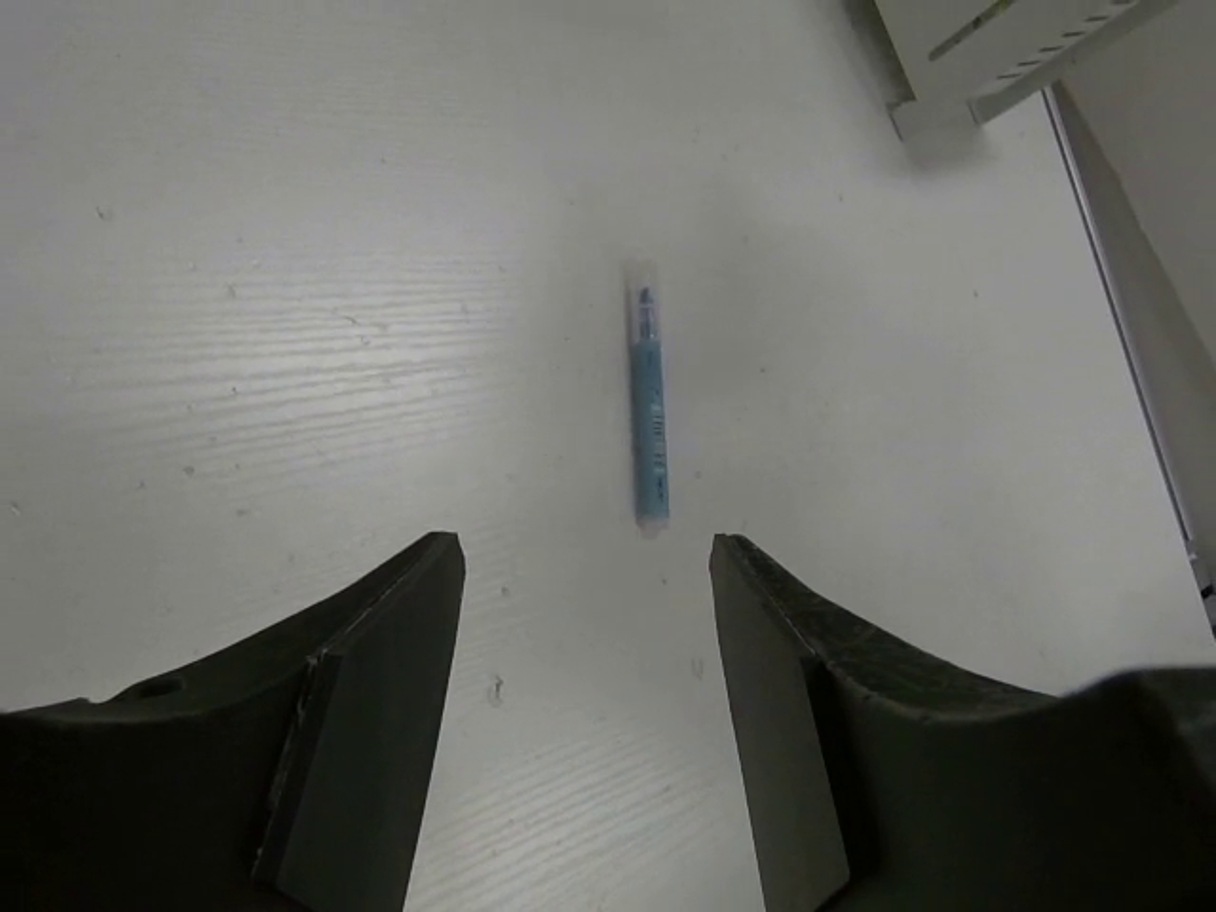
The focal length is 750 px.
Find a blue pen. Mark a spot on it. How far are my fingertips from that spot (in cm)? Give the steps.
Where the fingertips would meet: at (584, 547), depth ~ 14.9 cm
Blue pen: at (652, 493), depth ~ 30.8 cm
Forward = object depth - fingertip depth = 30.8 - 14.9 = 15.9 cm
Right of the fingertips ~ 2.2 cm
Down from the fingertips ~ -0.5 cm
Distance = sqrt(forward**2 + right**2 + down**2) = sqrt(15.9**2 + 2.2**2 + (-0.5)**2) = 16.1 cm
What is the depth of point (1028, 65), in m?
0.430
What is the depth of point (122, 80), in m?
0.239
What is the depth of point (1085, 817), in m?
0.037
